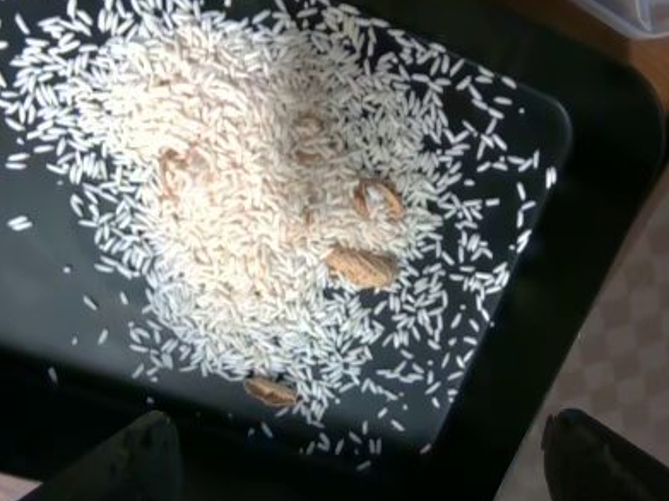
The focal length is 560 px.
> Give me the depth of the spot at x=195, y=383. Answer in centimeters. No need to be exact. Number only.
21
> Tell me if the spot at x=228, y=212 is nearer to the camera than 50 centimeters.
yes
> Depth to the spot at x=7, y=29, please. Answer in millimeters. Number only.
179
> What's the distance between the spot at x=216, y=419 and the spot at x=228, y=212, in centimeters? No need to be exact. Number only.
8
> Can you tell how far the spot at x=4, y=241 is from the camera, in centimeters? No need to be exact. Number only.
20
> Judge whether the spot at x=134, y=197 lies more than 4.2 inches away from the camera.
yes
